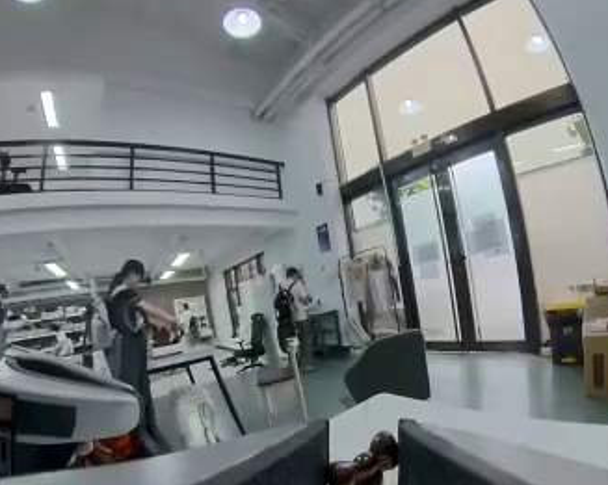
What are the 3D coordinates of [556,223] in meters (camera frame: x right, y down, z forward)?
(2.393, -0.264, 2.045)

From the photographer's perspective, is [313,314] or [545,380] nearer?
[545,380]

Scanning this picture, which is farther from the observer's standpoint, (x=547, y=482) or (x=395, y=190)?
(x=395, y=190)

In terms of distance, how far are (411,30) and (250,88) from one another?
294.1 centimetres

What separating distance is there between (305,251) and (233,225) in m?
1.222

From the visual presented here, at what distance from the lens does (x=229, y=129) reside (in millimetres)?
4812

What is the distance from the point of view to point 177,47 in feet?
14.071

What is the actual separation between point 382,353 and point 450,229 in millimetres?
2441

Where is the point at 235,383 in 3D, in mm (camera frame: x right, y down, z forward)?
(-1021, 1925, 3666)

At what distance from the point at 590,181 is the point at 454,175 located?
1.464 metres

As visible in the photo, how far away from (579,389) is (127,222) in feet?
16.535

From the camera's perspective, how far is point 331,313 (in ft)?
13.563

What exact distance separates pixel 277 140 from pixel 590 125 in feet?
15.582

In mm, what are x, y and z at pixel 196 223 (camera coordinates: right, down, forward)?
(-1542, -280, 4076)

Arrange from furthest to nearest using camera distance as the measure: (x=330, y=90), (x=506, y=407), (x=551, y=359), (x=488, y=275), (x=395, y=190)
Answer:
(x=330, y=90)
(x=395, y=190)
(x=488, y=275)
(x=551, y=359)
(x=506, y=407)

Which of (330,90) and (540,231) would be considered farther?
(330,90)

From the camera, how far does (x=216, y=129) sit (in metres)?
4.687

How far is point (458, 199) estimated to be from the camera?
291.2 centimetres

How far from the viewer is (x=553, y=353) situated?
174.5cm

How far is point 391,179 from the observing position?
3.689 meters

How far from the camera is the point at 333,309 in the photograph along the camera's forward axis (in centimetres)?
416.2

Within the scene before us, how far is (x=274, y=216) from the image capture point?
474.5 cm

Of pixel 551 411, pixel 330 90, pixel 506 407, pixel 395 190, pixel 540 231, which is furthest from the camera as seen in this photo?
pixel 330 90
